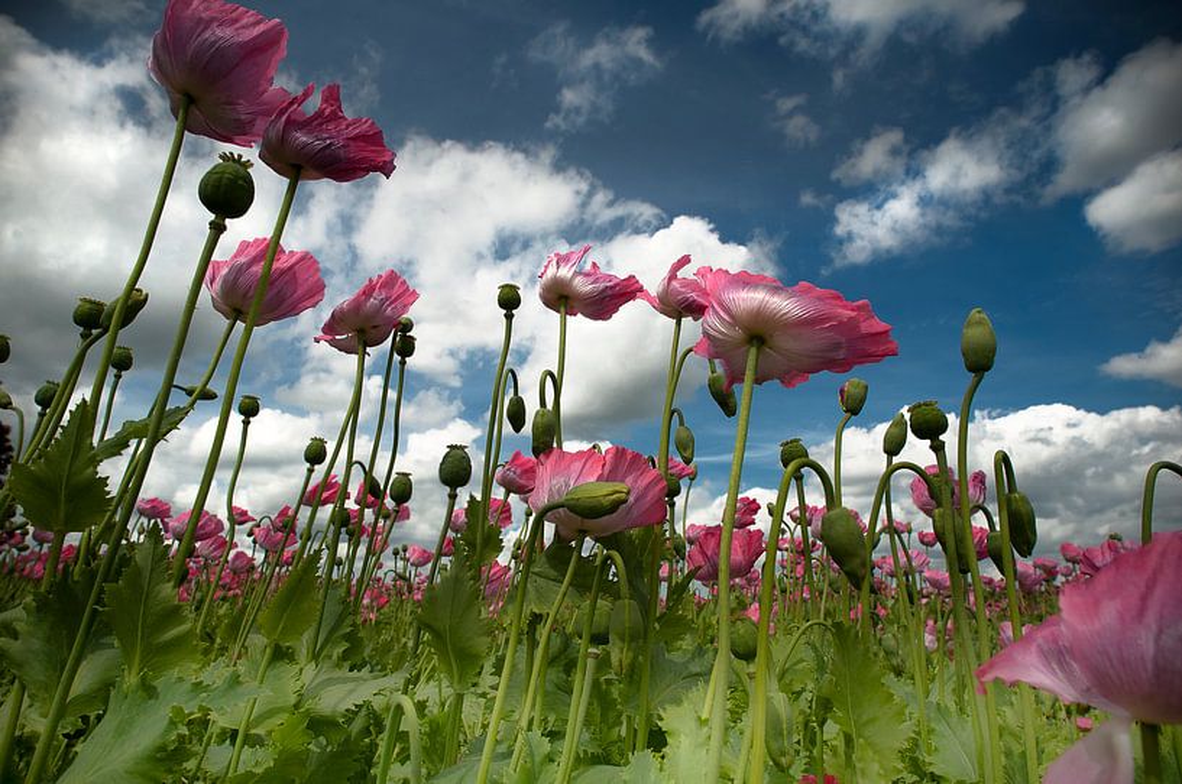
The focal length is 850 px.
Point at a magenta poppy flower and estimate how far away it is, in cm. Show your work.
Pixel: (787, 329)
Edge pixels: (702, 317), (897, 346)
Size in the image = √((897 - 702)² + (346 - 317)²) = 197 px
True size ≈ 9.2 cm
Depth = focal length × true size / size in the image = 850 × 9.2 / 197 = 39.7 cm
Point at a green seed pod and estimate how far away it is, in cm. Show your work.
Pixel: (845, 544)
Edge pixels: (832, 509), (861, 586)
Size in the image = √((861 - 832)² + (586 - 509)²) = 82 px
True size ≈ 3.7 cm
Depth = focal length × true size / size in the image = 850 × 3.7 / 82 = 38.4 cm
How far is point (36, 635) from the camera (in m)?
0.40
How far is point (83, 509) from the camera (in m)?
0.40
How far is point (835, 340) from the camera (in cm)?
39.8
